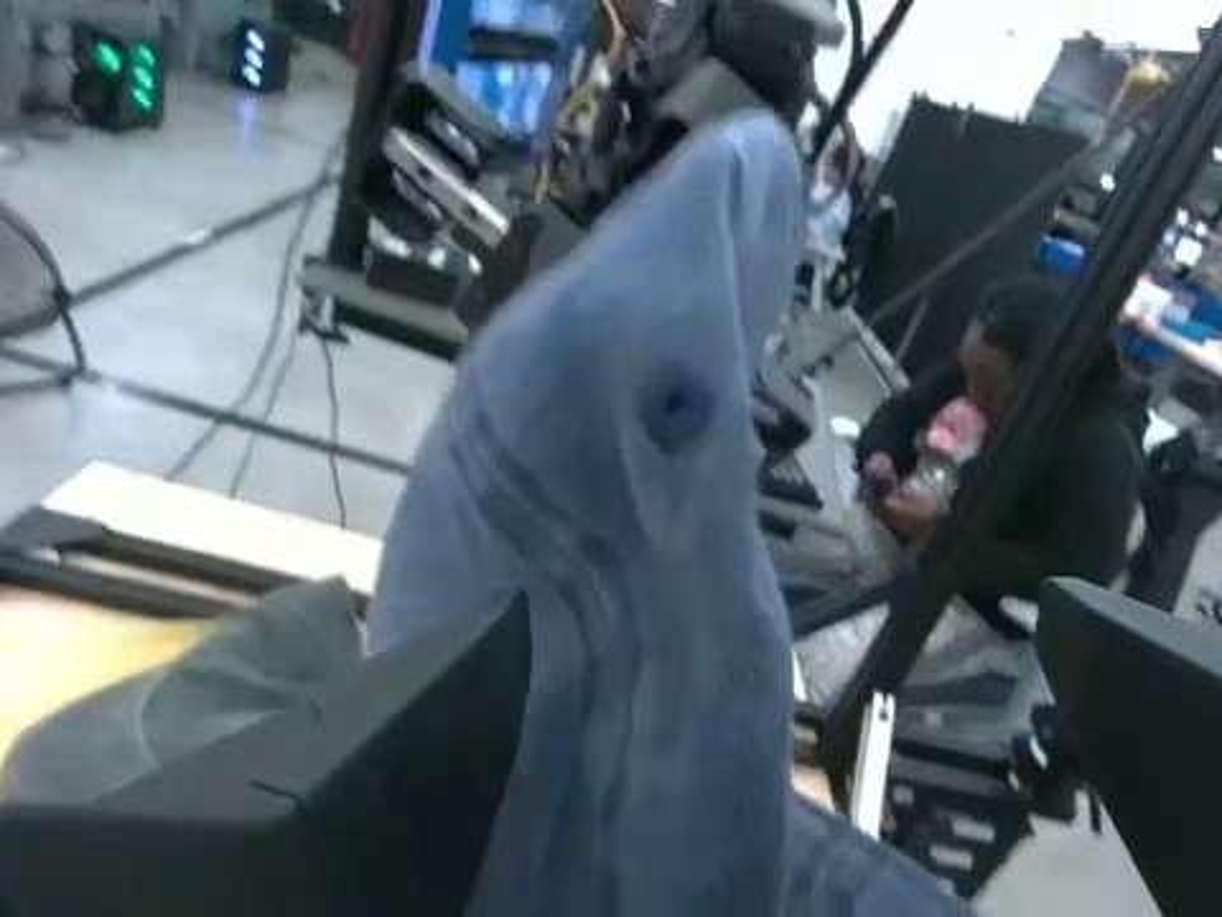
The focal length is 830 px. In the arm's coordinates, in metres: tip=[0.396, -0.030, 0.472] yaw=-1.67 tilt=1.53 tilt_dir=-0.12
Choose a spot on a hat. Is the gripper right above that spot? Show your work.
Hat: at (640, 510)
Spot straight below the gripper: (771, 618)
Gap right in the picture: about -0.021 m
Gap up in the picture: about 0.004 m
Picture right, in the arm's axes = (cos(yaw), sin(yaw)) = (cos(-1.67), sin(-1.67)) = (-0.099, -0.995)
Picture up, in the arm's axes = (-sin(yaw), cos(yaw)) = (0.995, -0.099)
Move = gap right * picture right + gap up * picture up = -0.021 * (-0.099, -0.995) + 0.004 * (0.995, -0.099) = (0.006, 0.020) m
Target = tip + move = (0.396, -0.030) + (0.006, 0.020) = (0.402, -0.010) m
Length of the move = sqrt(0.006^2 + 0.020^2) = 0.021 m
Lined up (within 0.02 m)? 0.021 >= 0.02, so no
